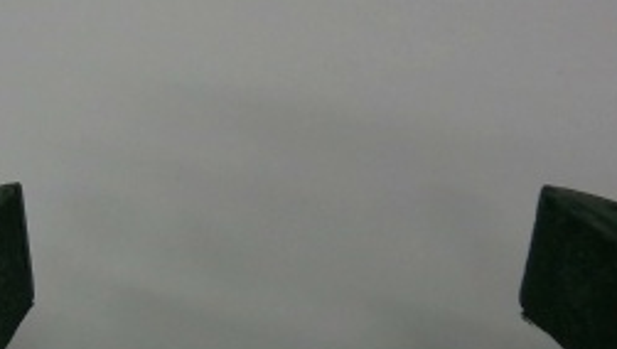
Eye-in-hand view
> How far does the camera sit from point x=559, y=72?
(A) 6.9 inches
(B) 3.8 inches
(C) 12.3 inches
(D) 2.2 inches
A
> Could you estimate how far point x=38, y=320 is from the camera?
(A) 4.2 inches
(B) 6.9 inches
A
> Please report the distance between the lens and point x=453, y=261.
(A) 5.1 inches
(B) 2.9 inches
A
> Point x=480, y=205 nearer to the lens than point x=158, y=43?
(A) Yes
(B) No
A
> Estimate the distance from the camera to point x=566, y=136.
(A) 13.4 inches
(B) 6.2 inches
(C) 2.9 inches
B
